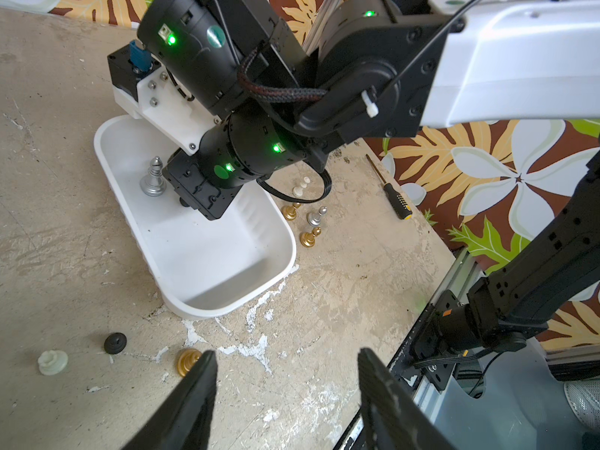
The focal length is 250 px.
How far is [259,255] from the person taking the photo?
0.36 meters

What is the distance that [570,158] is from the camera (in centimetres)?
51.6

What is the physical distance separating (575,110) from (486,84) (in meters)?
0.06

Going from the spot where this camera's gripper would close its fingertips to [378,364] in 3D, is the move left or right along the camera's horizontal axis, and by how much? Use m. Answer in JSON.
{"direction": "right", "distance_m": 0.029}

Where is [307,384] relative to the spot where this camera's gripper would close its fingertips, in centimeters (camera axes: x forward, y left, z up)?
(21.4, -1.2, -13.3)

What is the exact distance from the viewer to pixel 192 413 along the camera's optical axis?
0.07m

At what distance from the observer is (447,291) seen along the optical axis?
1.784ft

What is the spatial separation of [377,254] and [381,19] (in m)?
0.42

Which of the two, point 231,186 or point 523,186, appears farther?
point 523,186

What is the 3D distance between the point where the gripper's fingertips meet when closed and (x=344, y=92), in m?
0.12

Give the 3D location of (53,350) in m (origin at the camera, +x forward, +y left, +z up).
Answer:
(0.209, 0.211, -0.100)

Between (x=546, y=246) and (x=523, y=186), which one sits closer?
(x=546, y=246)

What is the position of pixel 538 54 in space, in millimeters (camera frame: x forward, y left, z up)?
(128, -118, 79)

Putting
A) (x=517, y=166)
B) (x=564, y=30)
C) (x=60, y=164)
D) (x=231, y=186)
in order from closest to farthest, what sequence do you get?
1. (x=564, y=30)
2. (x=231, y=186)
3. (x=60, y=164)
4. (x=517, y=166)

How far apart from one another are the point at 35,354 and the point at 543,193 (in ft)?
2.76

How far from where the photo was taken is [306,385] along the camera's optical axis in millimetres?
309

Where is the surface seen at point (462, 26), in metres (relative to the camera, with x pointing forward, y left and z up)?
(0.125, -0.080, 0.092)

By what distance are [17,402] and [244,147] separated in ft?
0.84

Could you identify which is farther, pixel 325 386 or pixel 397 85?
pixel 325 386

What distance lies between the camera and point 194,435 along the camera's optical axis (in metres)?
0.08

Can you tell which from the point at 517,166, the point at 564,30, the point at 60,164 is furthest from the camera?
the point at 517,166

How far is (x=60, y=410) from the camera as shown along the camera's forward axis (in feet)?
0.65

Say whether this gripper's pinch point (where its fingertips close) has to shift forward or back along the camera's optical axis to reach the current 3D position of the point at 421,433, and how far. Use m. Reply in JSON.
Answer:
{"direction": "back", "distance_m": 0.035}

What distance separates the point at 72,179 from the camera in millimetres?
283

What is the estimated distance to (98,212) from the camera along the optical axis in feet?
0.92

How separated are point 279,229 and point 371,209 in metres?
0.30

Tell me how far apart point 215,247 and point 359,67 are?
0.881 ft
